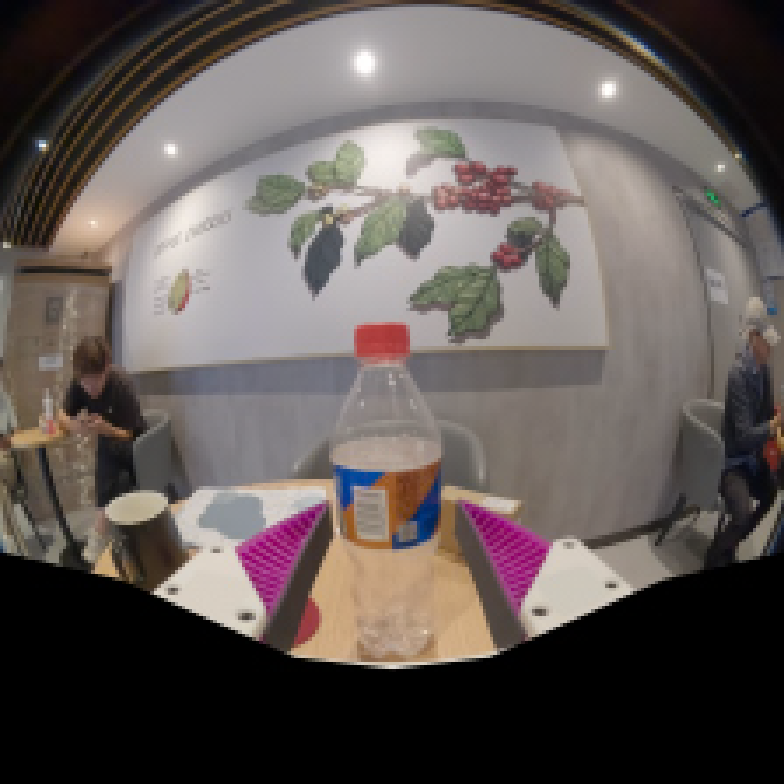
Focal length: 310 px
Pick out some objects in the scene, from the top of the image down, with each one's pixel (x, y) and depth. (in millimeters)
coffee plant wall picture: [341, 215]; 1205 mm
plastic bottle: [386, 442]; 147 mm
gray chair: [152, 453]; 1273 mm
gray chair: [463, 467]; 942 mm
white paper sheet: [211, 516]; 395 mm
red round coaster: [309, 621]; 210 mm
small round table: [327, 631]; 201 mm

